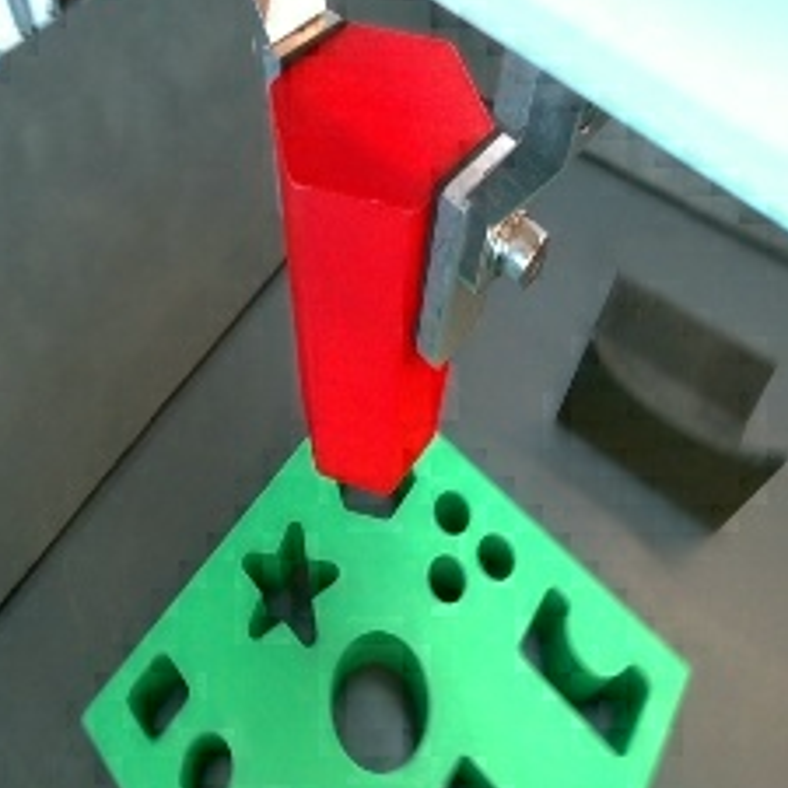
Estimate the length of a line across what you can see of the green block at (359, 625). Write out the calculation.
Real size ≈ 26.7 cm
Endpoints: (155, 625), (642, 625)
Size in the image = 642 - 155 = 487 px
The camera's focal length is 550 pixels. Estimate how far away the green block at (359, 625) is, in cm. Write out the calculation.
Depth = focal length · real size / size in the image = 550 · 26.7 / 487 = 30.2 cm
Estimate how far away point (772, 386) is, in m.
0.43
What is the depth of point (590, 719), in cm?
32.0
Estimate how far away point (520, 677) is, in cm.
28.7
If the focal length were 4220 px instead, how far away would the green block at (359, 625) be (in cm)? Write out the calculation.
Depth = focal length · real size / size in the image = 4220 · 26.7 / 487 = 231.4 cm
